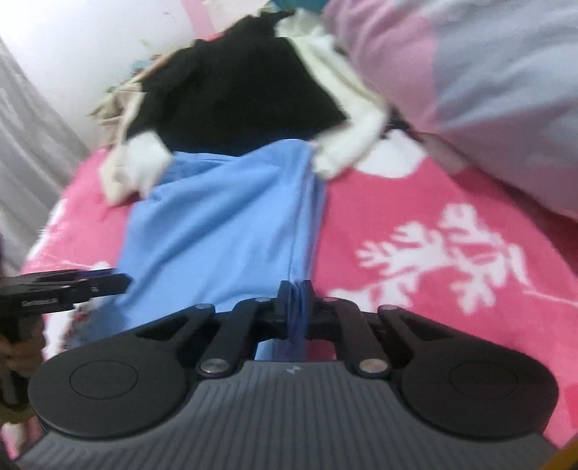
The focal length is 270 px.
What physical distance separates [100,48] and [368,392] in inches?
67.53

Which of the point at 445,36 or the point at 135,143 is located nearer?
the point at 445,36

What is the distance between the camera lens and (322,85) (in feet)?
0.740

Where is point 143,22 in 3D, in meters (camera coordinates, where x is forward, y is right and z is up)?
(0.867, -0.739, 1.017)

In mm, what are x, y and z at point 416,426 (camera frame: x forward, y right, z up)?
(36, 23, -36)

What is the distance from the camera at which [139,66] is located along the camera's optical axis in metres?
1.078

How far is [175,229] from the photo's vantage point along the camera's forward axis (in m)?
0.211

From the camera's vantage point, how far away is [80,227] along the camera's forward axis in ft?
1.053

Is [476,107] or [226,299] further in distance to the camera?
[226,299]

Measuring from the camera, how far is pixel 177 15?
0.841 m

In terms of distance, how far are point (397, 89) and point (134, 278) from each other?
0.262 meters

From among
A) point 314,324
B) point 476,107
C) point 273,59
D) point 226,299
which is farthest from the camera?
point 273,59

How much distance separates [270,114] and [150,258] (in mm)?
164

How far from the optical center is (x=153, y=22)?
87.2 cm

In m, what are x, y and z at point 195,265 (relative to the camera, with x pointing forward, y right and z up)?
(0.194, -0.075, -0.027)

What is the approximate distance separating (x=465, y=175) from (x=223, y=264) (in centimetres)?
18.4

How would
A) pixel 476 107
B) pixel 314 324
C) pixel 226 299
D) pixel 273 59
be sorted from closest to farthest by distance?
pixel 314 324
pixel 476 107
pixel 226 299
pixel 273 59

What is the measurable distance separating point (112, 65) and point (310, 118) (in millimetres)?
1547

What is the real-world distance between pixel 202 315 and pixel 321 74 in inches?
9.53

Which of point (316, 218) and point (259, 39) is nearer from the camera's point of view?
point (316, 218)

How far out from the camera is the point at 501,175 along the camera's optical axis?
0.419 ft

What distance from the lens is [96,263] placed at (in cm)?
25.5

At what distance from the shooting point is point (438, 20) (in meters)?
0.107
